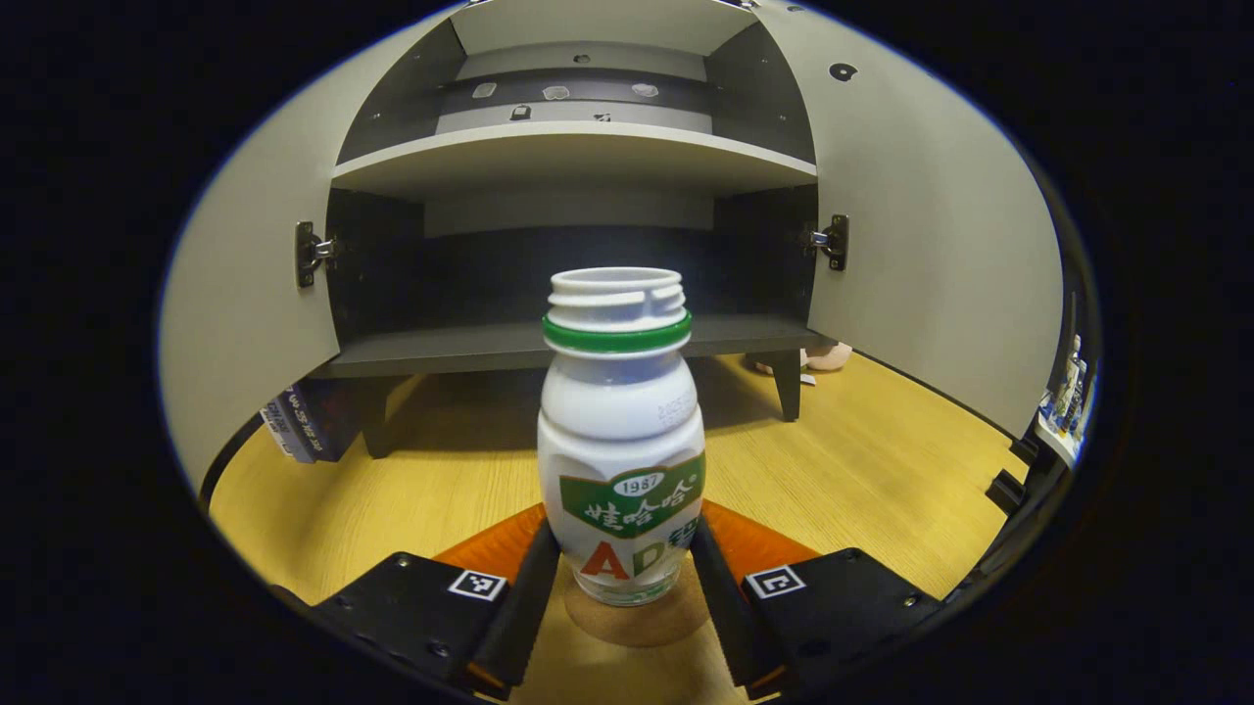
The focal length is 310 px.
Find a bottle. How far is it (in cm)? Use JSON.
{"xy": [620, 429], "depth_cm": 7.1}
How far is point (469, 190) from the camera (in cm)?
32.3
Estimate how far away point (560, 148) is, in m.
0.201
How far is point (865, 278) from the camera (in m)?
0.196
